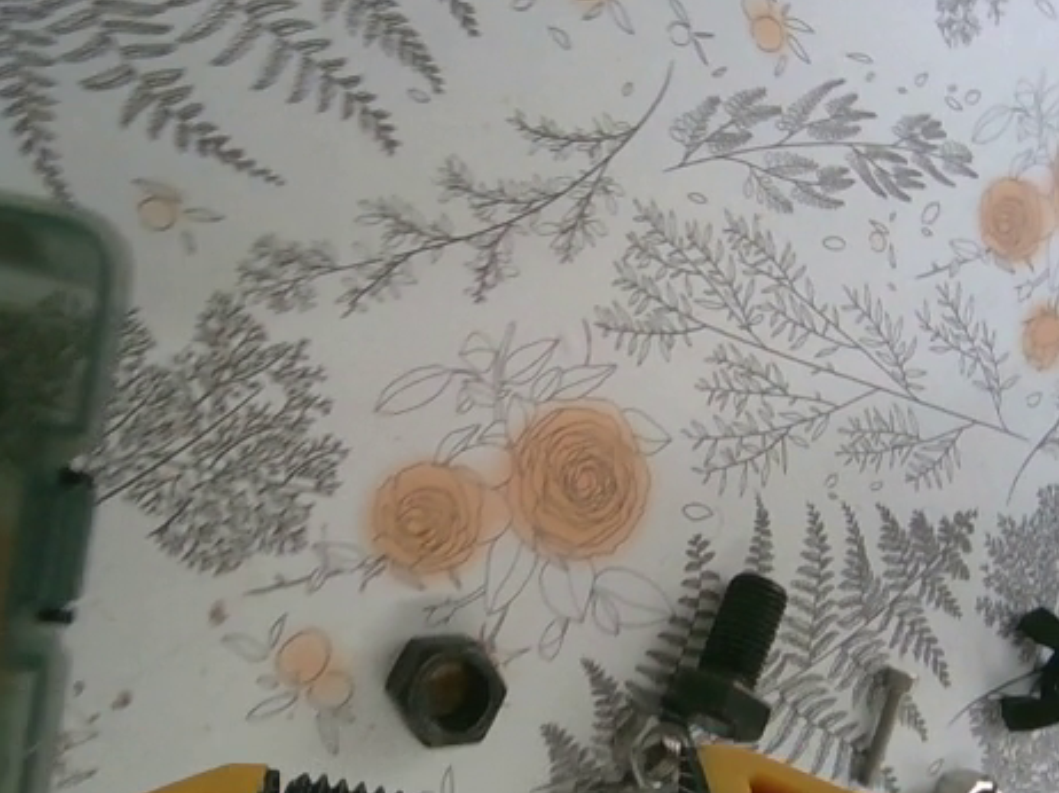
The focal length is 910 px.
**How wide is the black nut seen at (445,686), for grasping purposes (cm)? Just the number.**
2.3

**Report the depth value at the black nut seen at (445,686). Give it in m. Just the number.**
0.209

